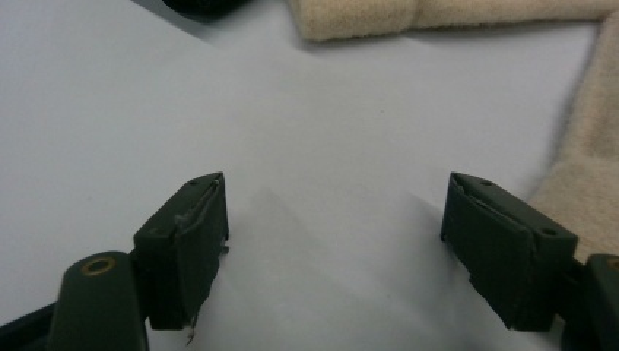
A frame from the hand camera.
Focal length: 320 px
Query: Say the depth of pixel (237, 130). Roughly is fine.
Result: 13 centimetres
Query: Say the depth of pixel (326, 243). Roughly is fine.
Result: 11 centimetres
Query: Say the depth of pixel (450, 312). Roughly is fine.
Result: 10 centimetres
Query: Say the depth of pixel (156, 100). Roughly is fine.
Result: 14 centimetres
Query: Say the depth of pixel (140, 56). Roughly is fine.
Result: 15 centimetres
